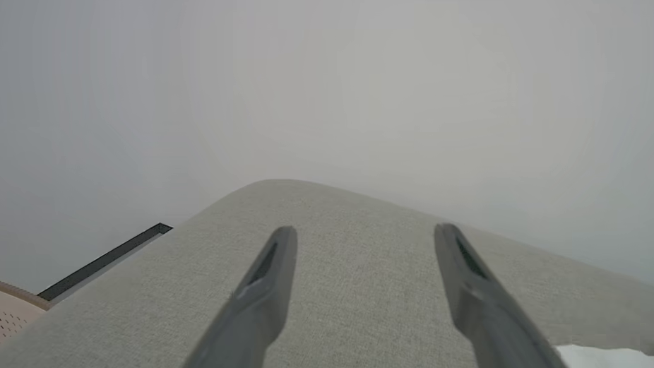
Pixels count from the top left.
<question>What distance is the spot at [217, 204] from the camera at? Reply in plain English.</question>
<answer>Roughly 17.2 in.</answer>
<question>Which is farther away in this picture, the spot at [66, 357] or the spot at [437, 0]? Reply in plain English.</question>
<answer>That would be the spot at [437, 0].</answer>
<question>Which of the spot at [515, 200] and the spot at [271, 285] is at the front, depth-wise? Reply in plain English.</question>
<answer>The spot at [271, 285] is nearer the lens.</answer>
